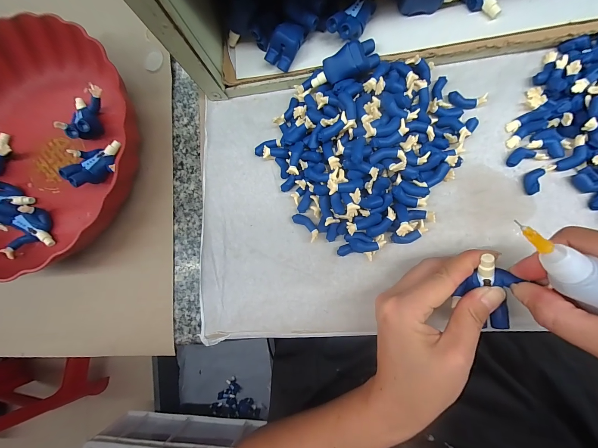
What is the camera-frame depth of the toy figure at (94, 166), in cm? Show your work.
Edges: (58, 171), (115, 160)
True size across the view ≈ 5.6 cm
Apparent size = √((115 − 58)² + (171 − 160)²) = 58 px
Focal length ≈ 270 px
Depth = focal length × true size ÷ apparent size = 270 × 5.6 ÷ 58 = 26.1 cm
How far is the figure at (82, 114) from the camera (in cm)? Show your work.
Edges: (89, 83), (89, 139)
True size across the view ≈ 5.6 cm
Apparent size = 139 − 83 = 56 px
Depth = focal length × true size ÷ apparent size = 270 × 5.6 ÷ 56 = 27.0 cm
